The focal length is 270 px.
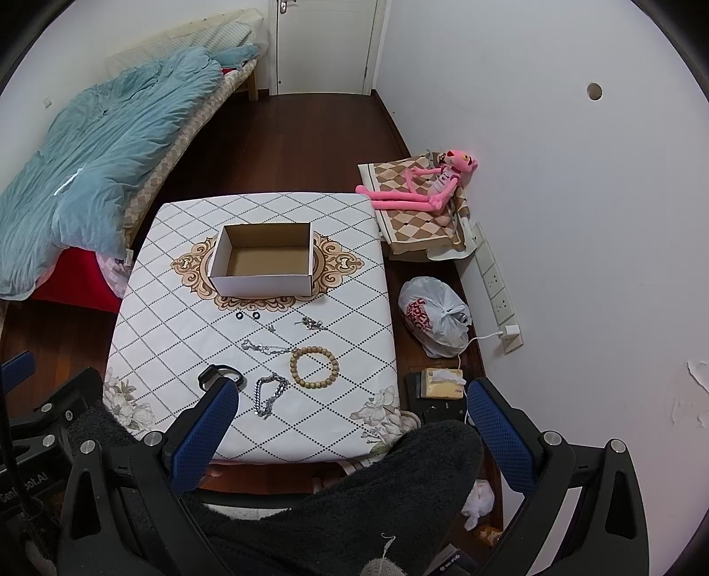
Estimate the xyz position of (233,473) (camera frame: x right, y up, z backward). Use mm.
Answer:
(-373, -538, -673)

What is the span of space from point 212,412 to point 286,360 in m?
0.364

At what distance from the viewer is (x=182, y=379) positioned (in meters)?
0.396

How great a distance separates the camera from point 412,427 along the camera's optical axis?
0.476 m

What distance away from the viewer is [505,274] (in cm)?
72.6

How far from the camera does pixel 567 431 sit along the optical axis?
1.475 feet

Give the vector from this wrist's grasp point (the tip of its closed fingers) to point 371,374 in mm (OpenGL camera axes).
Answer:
(30, -84, -313)

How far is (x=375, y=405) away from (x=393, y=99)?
1.987 m

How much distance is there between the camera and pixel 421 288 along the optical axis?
0.926 meters

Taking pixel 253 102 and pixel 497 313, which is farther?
pixel 253 102

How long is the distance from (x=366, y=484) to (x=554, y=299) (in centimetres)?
58.0

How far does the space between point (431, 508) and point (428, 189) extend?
1.046 meters

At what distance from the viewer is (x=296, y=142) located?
1.500 metres

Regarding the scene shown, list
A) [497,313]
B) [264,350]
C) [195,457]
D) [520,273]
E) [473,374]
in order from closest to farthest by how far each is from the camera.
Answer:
1. [195,457]
2. [264,350]
3. [520,273]
4. [497,313]
5. [473,374]

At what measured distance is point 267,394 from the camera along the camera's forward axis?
1.337ft

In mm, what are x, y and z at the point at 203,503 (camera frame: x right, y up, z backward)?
(-249, -336, -311)

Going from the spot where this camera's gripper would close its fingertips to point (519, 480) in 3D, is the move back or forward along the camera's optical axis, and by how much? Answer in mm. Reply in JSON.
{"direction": "back", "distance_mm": 69}

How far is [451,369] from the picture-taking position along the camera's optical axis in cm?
83.0

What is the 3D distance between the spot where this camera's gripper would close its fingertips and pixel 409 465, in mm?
306

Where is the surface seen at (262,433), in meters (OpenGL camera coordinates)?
(-0.141, -0.207, -0.377)

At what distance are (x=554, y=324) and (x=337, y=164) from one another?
1344 mm

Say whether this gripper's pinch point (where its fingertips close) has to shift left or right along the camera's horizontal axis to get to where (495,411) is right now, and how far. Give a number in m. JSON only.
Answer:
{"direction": "right", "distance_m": 0.050}

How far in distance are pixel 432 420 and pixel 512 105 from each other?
1.009m

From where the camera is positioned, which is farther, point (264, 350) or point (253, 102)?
point (253, 102)

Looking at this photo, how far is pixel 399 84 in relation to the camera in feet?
4.536

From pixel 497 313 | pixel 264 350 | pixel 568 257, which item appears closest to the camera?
pixel 264 350

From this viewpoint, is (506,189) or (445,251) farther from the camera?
(445,251)
